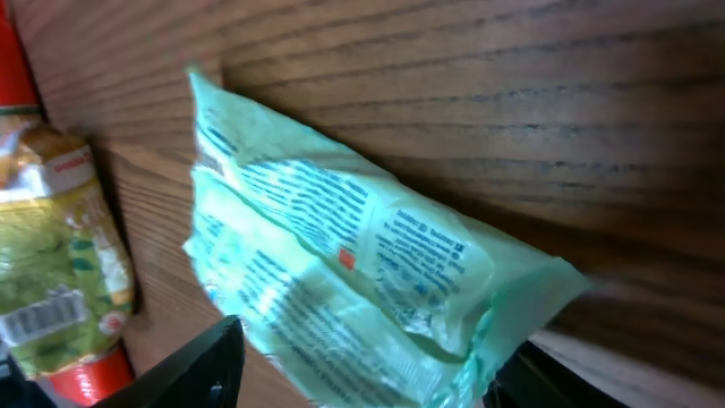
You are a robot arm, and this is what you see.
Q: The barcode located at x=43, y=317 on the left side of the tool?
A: Yes.
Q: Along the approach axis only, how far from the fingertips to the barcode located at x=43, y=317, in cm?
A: 8.9 cm.
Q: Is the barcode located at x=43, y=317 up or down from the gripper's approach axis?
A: Down.
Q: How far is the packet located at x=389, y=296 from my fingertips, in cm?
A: 1.4 cm.
